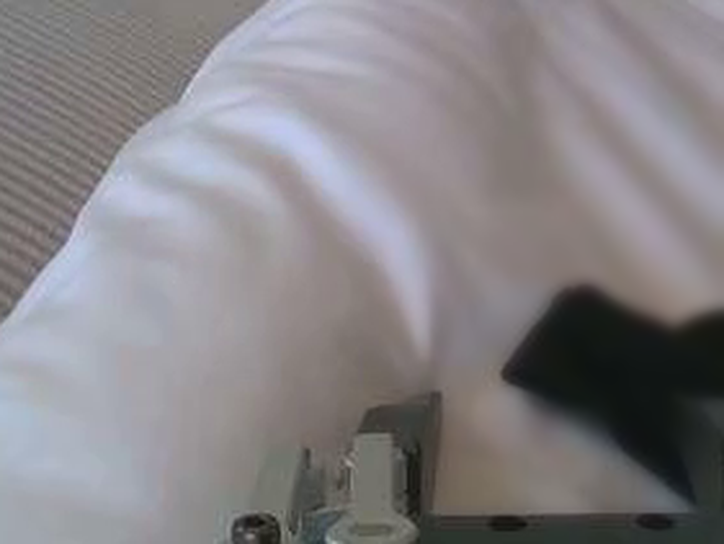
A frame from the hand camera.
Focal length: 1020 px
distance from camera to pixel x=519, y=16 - 42.3 cm
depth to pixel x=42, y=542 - 16.3 cm
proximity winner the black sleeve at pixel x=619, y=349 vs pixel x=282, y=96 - the black sleeve at pixel x=619, y=349
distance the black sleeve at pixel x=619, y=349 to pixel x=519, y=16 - 22.3 cm
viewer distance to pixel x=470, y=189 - 28.6 cm
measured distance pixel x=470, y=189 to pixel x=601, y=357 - 7.1 cm
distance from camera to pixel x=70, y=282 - 24.1 cm
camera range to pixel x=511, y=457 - 20.7 cm
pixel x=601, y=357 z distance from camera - 23.6 cm
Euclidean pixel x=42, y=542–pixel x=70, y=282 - 8.9 cm
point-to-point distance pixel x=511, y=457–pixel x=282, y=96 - 14.7 cm
